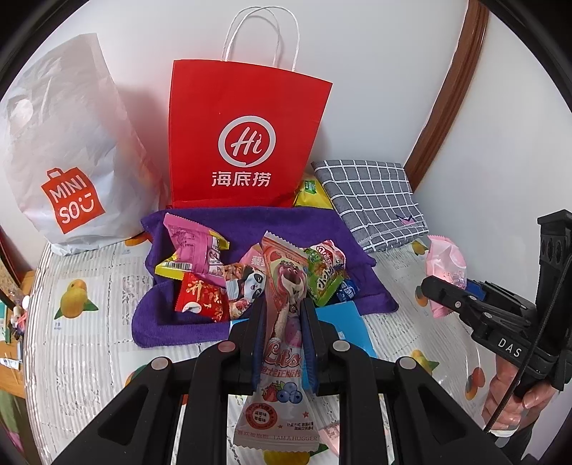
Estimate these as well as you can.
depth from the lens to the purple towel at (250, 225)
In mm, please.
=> 380
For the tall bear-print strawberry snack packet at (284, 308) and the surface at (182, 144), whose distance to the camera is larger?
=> surface at (182, 144)
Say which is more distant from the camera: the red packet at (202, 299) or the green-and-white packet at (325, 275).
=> green-and-white packet
